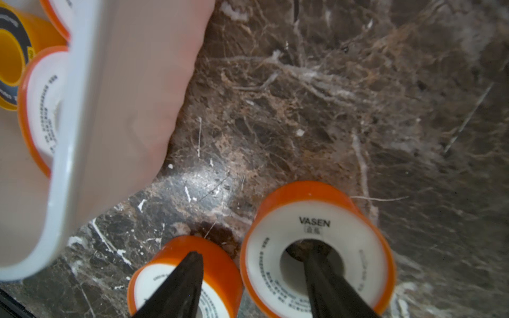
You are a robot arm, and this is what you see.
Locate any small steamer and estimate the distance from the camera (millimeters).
I can't spot any small steamer.
